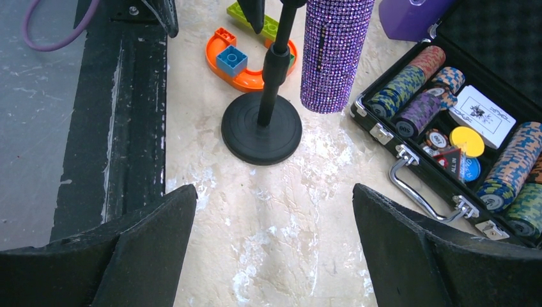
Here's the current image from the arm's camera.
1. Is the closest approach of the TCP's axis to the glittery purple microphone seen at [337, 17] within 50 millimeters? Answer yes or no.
No.
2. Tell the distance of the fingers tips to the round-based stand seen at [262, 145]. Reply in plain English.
217 millimeters, roughly.
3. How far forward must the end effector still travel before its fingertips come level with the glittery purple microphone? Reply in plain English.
About 79 millimeters, forward only.
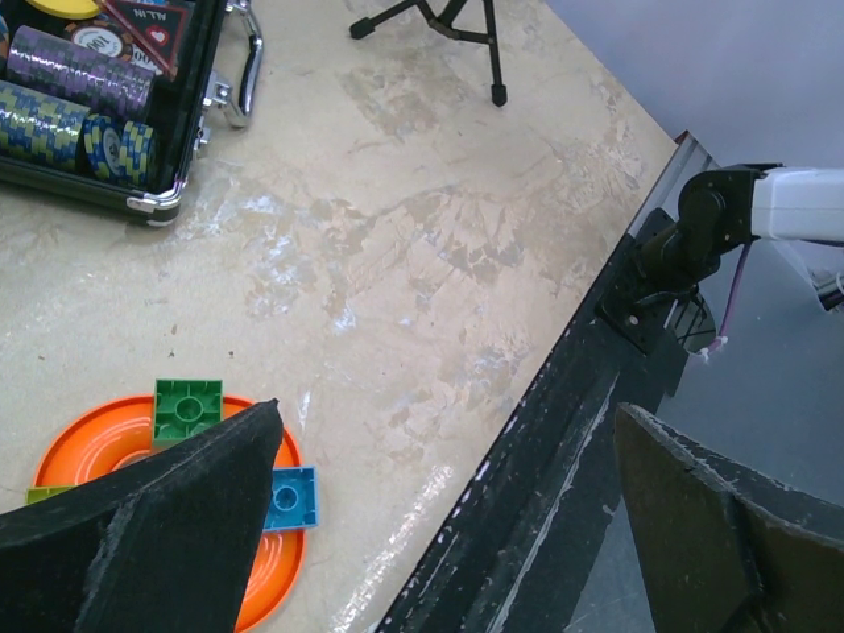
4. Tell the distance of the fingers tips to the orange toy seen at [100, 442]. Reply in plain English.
232 millimeters, roughly.
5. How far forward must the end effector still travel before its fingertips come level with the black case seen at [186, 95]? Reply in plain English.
About 268 millimeters, forward only.
